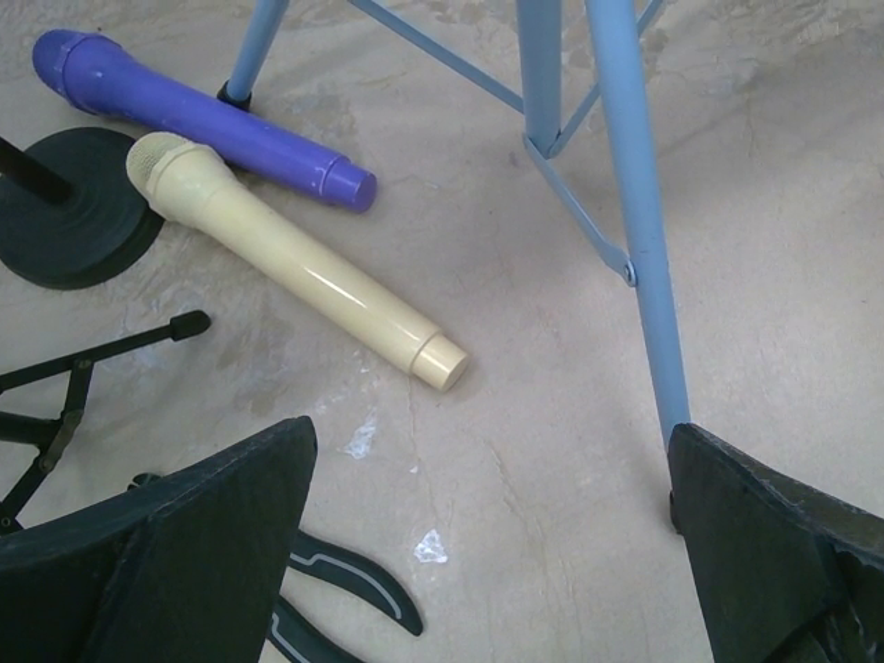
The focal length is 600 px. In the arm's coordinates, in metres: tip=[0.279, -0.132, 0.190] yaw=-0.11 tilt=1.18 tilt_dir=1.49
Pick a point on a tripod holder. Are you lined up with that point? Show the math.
Tripod holder: pixel (13, 427)
Where the gripper would land, going straight down: (531, 491)
Error right in the image ≈ -0.255 m
Error up in the image ≈ 0.027 m
Image right, in the arm's axes = (cos(yaw), sin(yaw)) = (cos(-0.11), sin(-0.11)) = (0.994, -0.110)
Image up, in the arm's axes = (-sin(yaw), cos(yaw)) = (0.110, 0.994)
Move = error right * image right + error up * image up = -0.255 * (0.994, -0.110) + 0.027 * (0.110, 0.994) = (-0.251, 0.055) m
Target = tip + move = (0.279, -0.132) + (-0.251, 0.055) = (0.028, -0.077) m
Length of the move = sqrt((-0.251)^2 + 0.055^2) = 0.257 m
Lined up (within 0.02 m)? 0.257 >= 0.02, so no
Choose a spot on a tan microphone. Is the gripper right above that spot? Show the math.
Tan microphone: pixel (300, 264)
Where the gripper would land, going straight down: (531, 491)
Error right in the image ≈ -0.124 m
Error up in the image ≈ 0.118 m
Image right, in the arm's axes = (cos(yaw), sin(yaw)) = (cos(-0.11), sin(-0.11)) = (0.994, -0.110)
Image up, in the arm's axes = (-sin(yaw), cos(yaw)) = (0.110, 0.994)
Move = error right * image right + error up * image up = -0.124 * (0.994, -0.110) + 0.118 * (0.110, 0.994) = (-0.110, 0.131) m
Target = tip + move = (0.279, -0.132) + (-0.110, 0.131) = (0.169, -0.001) m
Length of the move = sqrt((-0.110)^2 + 0.131^2) = 0.171 m
Lined up (within 0.02 m)? 0.171 >= 0.02, so no
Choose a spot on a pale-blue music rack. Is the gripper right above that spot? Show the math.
Pale-blue music rack: pixel (631, 223)
Where the gripper would land, going straight down: (531, 491)
Error right in the image ≈ 0.043 m
Error up in the image ≈ 0.077 m
Image right, in the arm's axes = (cos(yaw), sin(yaw)) = (cos(-0.11), sin(-0.11)) = (0.994, -0.110)
Image up, in the arm's axes = (-sin(yaw), cos(yaw)) = (0.110, 0.994)
Move = error right * image right + error up * image up = 0.043 * (0.994, -0.110) + 0.077 * (0.110, 0.994) = (0.051, 0.072) m
Target = tip + move = (0.279, -0.132) + (0.051, 0.072) = (0.330, -0.060) m
Length of the move = sqrt(0.051^2 + 0.072^2) = 0.088 m
Lined up (within 0.02 m)? 0.088 >= 0.02, so no
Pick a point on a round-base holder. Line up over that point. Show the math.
Round-base holder: pixel (66, 213)
Where the gripper would land, going straight down: (531, 491)
Error right in the image ≈ -0.283 m
Error up in the image ≈ 0.164 m
Image right, in the arm's axes = (cos(yaw), sin(yaw)) = (cos(-0.11), sin(-0.11)) = (0.994, -0.110)
Image up, in the arm's axes = (-sin(yaw), cos(yaw)) = (0.110, 0.994)
Move = error right * image right + error up * image up = -0.283 * (0.994, -0.110) + 0.164 * (0.110, 0.994) = (-0.263, 0.194) m
Target = tip + move = (0.279, -0.132) + (-0.263, 0.194) = (0.016, 0.062) m
Length of the move = sqrt((-0.263)^2 + 0.194^2) = 0.327 m
Lined up to begin with (within 0.02 m)? 0.327 >= 0.02, so no
